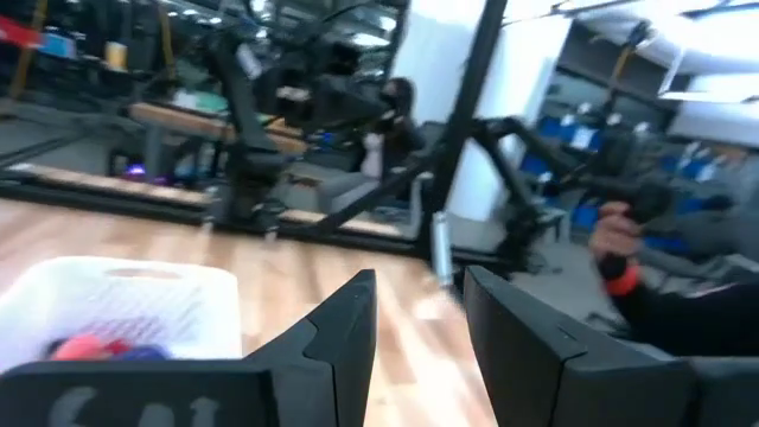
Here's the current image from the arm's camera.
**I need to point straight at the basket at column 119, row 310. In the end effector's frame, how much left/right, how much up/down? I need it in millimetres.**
Move the gripper 266 millimetres to the left and 153 millimetres down.

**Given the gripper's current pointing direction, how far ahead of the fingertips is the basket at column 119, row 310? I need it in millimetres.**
I'd say 216 millimetres.

